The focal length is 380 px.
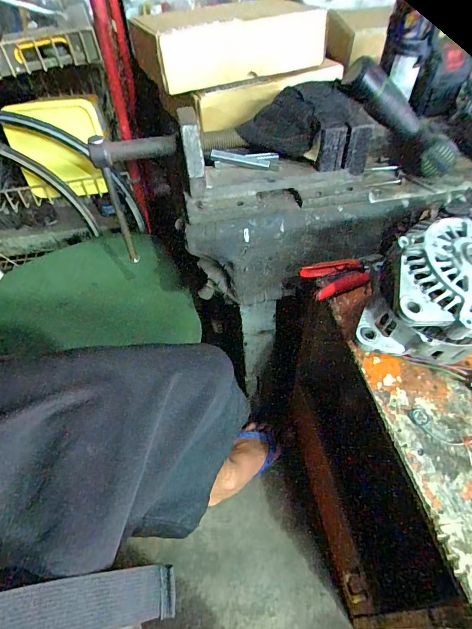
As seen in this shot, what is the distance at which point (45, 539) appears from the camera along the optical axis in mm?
260

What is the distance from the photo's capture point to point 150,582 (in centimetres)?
26.5

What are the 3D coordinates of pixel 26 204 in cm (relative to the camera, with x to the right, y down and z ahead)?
(-49.3, -26.0, 90.2)

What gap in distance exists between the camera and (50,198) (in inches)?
34.95

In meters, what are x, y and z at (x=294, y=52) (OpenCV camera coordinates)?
(0.100, -0.443, 0.646)

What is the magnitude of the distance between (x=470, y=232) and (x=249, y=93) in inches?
15.44

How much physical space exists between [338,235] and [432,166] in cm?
16.5

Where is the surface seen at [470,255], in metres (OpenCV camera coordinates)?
(0.230, -0.058, 0.374)

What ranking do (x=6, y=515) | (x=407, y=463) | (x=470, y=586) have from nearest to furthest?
(x=6, y=515) < (x=470, y=586) < (x=407, y=463)

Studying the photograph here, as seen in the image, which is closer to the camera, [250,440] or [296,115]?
[296,115]

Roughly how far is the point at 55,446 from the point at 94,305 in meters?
0.549

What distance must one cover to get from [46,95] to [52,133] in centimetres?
6.6

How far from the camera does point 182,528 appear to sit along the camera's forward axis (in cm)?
51.3

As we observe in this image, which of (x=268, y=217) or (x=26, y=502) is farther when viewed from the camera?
(x=268, y=217)

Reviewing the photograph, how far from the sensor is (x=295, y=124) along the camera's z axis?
0.517 metres

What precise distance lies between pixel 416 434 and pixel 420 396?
0.047m

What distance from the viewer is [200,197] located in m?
0.517

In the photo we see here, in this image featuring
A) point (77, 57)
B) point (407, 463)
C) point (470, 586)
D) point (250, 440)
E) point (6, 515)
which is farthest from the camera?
point (250, 440)

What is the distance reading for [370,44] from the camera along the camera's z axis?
0.797 metres

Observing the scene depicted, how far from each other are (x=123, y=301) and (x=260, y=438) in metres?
0.421

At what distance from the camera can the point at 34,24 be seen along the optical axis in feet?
2.173

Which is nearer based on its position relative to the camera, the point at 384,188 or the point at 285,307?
the point at 384,188

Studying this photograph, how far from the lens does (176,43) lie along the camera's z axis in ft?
2.017
